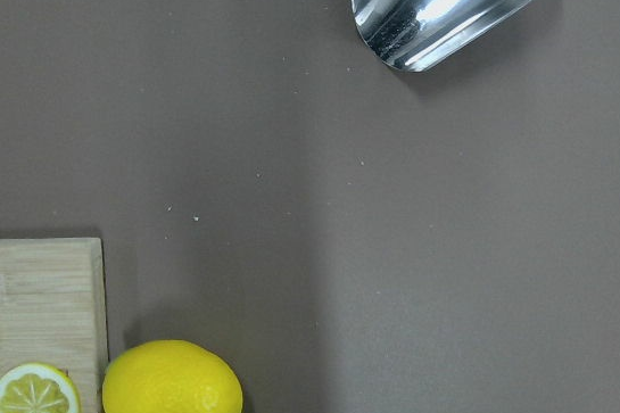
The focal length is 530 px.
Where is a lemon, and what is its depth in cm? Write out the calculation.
Location: (165, 385)
Edge pixels: (104, 385), (239, 385)
Size in the image = 239 - 104 = 135 px
Actual size ≈ 8.0 cm
Depth = focal length * actual size / size in the image = 530 * 8.0 / 135 = 31.4 cm
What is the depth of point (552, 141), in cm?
34.5
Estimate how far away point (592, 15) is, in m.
0.341
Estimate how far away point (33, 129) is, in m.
0.364
